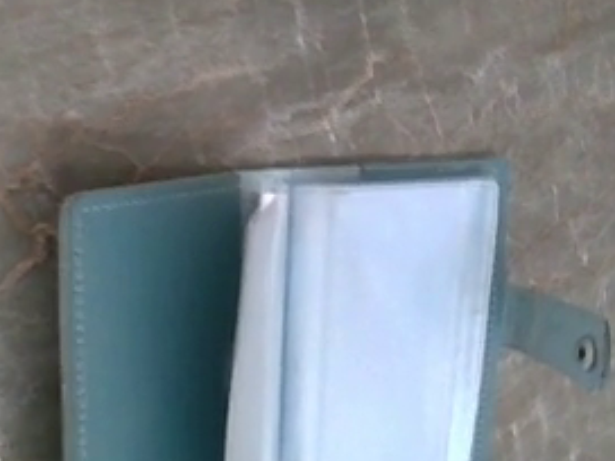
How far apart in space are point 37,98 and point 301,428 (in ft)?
0.388

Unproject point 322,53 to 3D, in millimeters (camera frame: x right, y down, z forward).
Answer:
(4, -49, 245)

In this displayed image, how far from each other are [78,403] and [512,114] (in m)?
0.167

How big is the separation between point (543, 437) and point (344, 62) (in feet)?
0.532

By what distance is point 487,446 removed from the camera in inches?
11.99

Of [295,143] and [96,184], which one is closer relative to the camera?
[96,184]

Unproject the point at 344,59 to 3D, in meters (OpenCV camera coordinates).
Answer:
(0.010, -0.048, 0.250)

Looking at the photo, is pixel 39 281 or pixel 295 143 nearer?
pixel 39 281

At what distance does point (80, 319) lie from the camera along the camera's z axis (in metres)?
0.197

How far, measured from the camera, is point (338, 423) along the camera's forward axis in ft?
0.855

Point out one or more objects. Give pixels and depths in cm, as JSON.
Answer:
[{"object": "card holder", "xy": [148, 389], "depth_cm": 21.5}]

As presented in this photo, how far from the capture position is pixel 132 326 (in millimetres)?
208

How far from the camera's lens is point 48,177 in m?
0.206

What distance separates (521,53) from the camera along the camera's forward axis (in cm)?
29.0

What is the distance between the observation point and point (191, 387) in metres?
0.226

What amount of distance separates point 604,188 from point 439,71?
0.089 metres

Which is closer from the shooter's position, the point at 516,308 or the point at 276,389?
the point at 276,389

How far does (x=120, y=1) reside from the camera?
0.681ft
